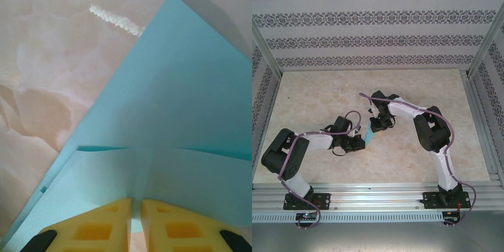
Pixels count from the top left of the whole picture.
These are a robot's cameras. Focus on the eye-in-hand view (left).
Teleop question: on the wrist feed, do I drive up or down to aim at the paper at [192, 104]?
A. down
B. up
B.
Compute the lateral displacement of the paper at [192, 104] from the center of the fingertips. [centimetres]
right 1.6 cm
